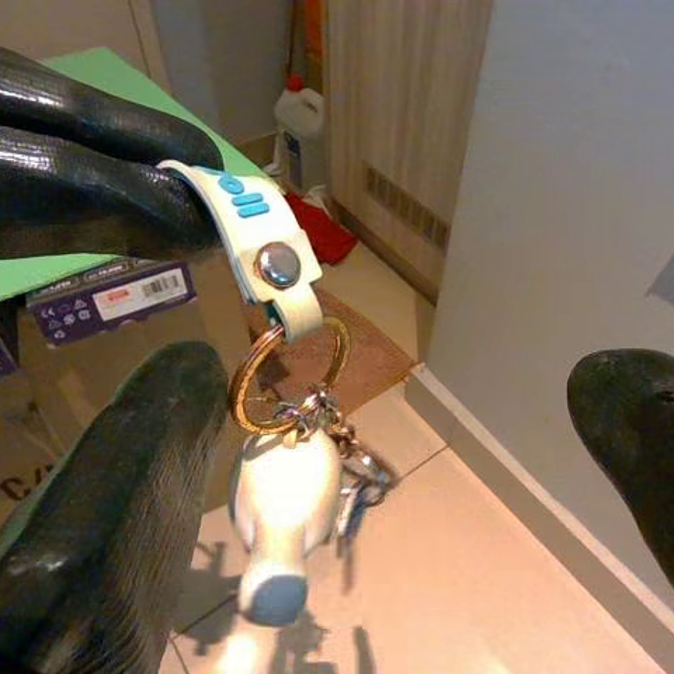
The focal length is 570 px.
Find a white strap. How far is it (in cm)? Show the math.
Pixel: (252, 214)
Endpoints: (213, 170), (316, 328)
Apparent span = sqrt((316 - 213)**2 + (328 - 170)**2) = 189 px
Real span ~ 3.4 cm
Distance = focal length * real span / apparent span = 570 * 3.4 / 189 = 10.3 cm
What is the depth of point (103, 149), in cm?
10.2
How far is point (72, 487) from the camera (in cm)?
6.2
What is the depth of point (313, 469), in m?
0.13
